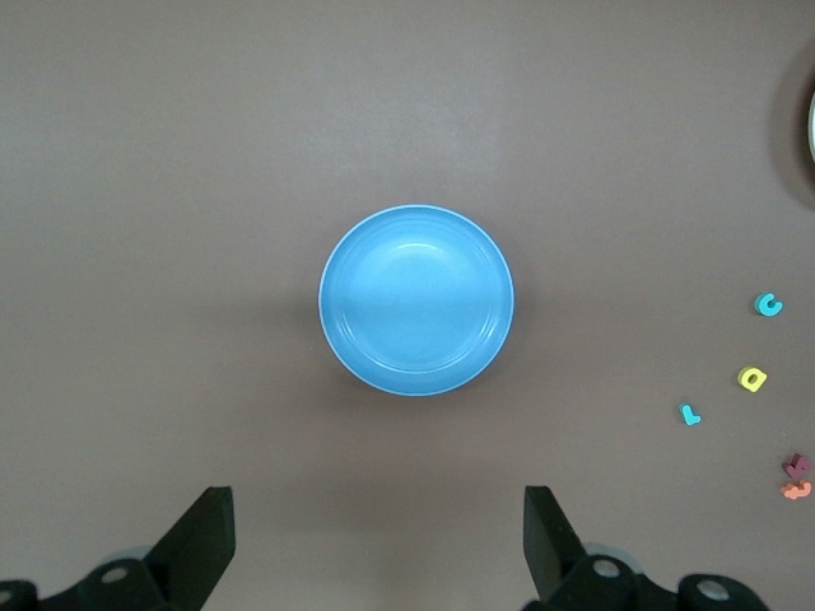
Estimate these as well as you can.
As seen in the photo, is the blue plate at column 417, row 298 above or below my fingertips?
above
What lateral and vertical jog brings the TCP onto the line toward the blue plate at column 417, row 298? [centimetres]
1.5 centimetres right, then 4.4 centimetres up
